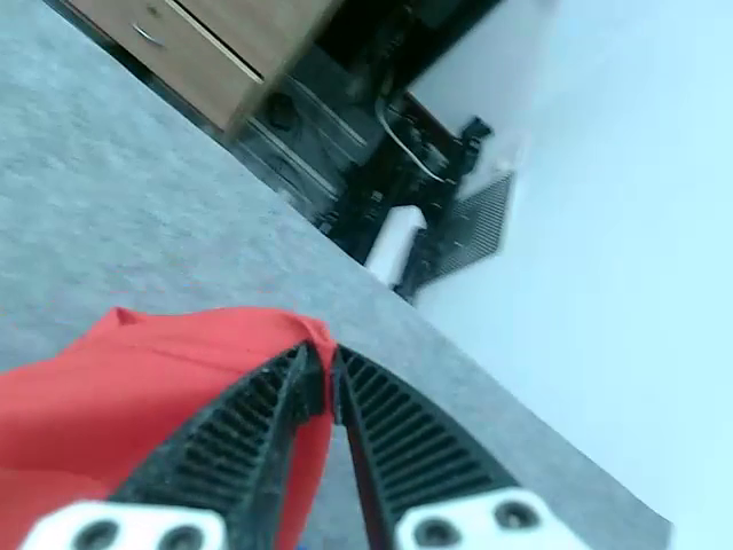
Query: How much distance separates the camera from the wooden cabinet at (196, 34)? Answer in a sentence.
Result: From the viewpoint of this photo, the wooden cabinet at (196, 34) is 98.1 cm away.
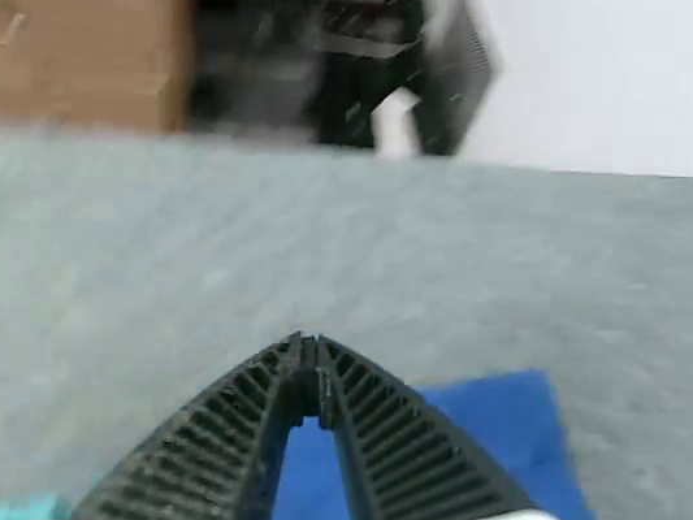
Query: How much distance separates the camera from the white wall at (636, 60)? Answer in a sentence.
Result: From the viewpoint of this photo, the white wall at (636, 60) is 64.3 cm away.
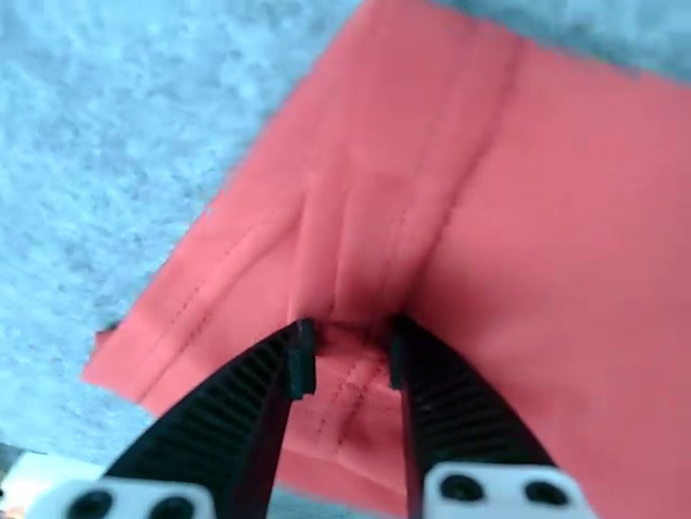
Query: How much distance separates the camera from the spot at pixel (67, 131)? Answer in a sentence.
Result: From the viewpoint of this photo, the spot at pixel (67, 131) is 10.0 cm away.
